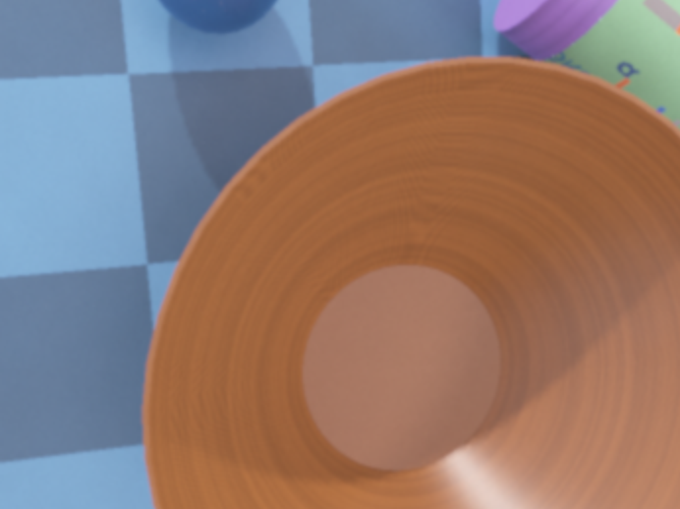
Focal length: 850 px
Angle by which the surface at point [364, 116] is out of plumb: 35°
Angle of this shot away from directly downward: 16°
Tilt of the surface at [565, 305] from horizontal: 47°
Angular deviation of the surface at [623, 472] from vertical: 41°
